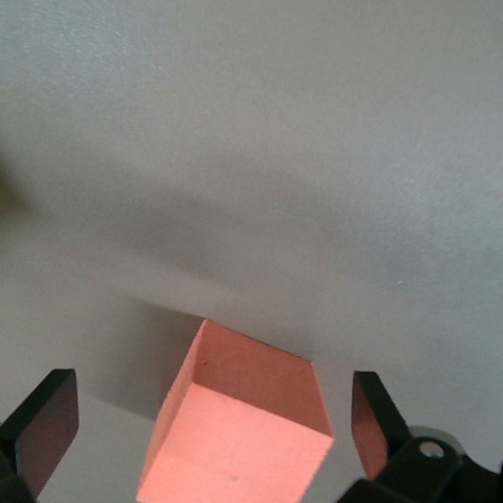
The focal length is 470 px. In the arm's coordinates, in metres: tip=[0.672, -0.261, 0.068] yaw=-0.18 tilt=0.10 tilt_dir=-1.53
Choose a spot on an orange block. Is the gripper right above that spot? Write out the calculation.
Orange block: pixel (240, 427)
Spot straight below the gripper: (218, 336)
Error right in the image ≈ 0.009 m
Error up in the image ≈ -0.022 m
Image right, in the arm's axes = (cos(yaw), sin(yaw)) = (cos(-0.18), sin(-0.18)) = (0.984, -0.179)
Image up, in the arm's axes = (-sin(yaw), cos(yaw)) = (0.179, 0.984)
Move = error right × image right + error up × image up = 0.009 × (0.984, -0.179) + (-0.022) × (0.179, 0.984) = (0.005, -0.023) m
Goal = tip + move = (0.672, -0.261) + (0.005, -0.023) = (0.677, -0.284) m
Distance to move = √(0.005² + (-0.023)²) = 0.024 m
Lined up (within 0.02 m)? 0.024 ≥ 0.02, so no
